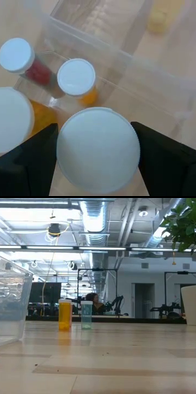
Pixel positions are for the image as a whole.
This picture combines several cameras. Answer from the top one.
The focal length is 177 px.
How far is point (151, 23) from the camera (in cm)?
17.7
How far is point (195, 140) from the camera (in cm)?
16.2
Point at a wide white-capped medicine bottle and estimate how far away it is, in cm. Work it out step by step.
Location: (98, 149)
Endpoints: (56, 150), (140, 150)
Size in the image = 140 - 56 = 84 px
Physical size ~ 4.3 cm
Depth = focal length * physical size / size in the image = 177 * 4.3 / 84 = 9.1 cm
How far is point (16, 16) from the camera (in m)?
0.215
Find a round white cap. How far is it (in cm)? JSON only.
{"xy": [64, 158], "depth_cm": 9.1}
